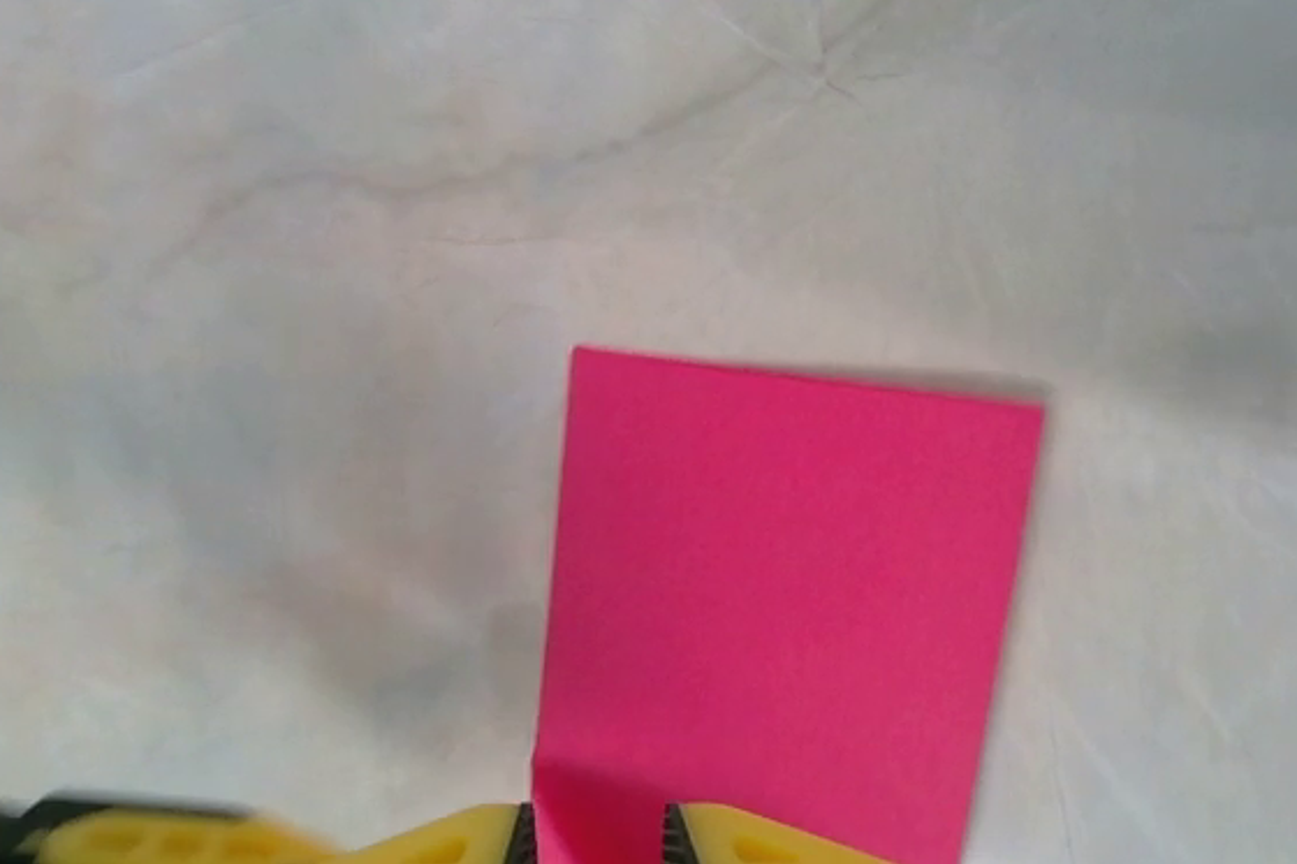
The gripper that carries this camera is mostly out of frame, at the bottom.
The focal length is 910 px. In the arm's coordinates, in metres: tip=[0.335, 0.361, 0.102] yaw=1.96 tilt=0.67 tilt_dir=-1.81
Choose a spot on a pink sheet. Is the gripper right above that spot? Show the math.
Pink sheet: at (788, 547)
Where the gripper would land: (863, 653)
Error right in the picture ≈ -0.015 m
Error up in the picture ≈ 0.019 m
Picture right, in the arm's axes = (cos(yaw), sin(yaw)) = (cos(1.96), sin(1.96)) = (-0.379, 0.925)
Picture up, in the arm's axes = (-sin(yaw), cos(yaw)) = (-0.925, -0.379)
Move = error right * picture right + error up * picture up = -0.015 * (-0.379, 0.925) + 0.019 * (-0.925, -0.379) = (-0.012, -0.021) m
Target = tip + move = (0.335, 0.361) + (-0.012, -0.021) = (0.323, 0.340) m
Length of the move = sqrt((-0.012)^2 + (-0.021)^2) = 0.024 m
Lined up (within 0.02 m)? 0.024 >= 0.02, so no
